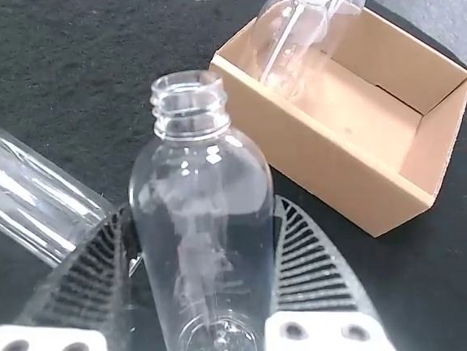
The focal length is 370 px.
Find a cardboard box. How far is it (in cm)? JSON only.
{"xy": [366, 139], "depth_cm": 28.8}
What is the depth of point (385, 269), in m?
0.23
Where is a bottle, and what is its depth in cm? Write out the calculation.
Position in the image: (292, 20)
Endpoints: (261, 10), (322, 38)
Apparent span = √((322 - 261)² + (38 - 10)²) = 67 px
Real span ≈ 4.0 cm
Depth = focal length × real span / apparent span = 370 × 4.0 / 67 = 22.1 cm
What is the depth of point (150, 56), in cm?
28.8
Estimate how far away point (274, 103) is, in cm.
22.8
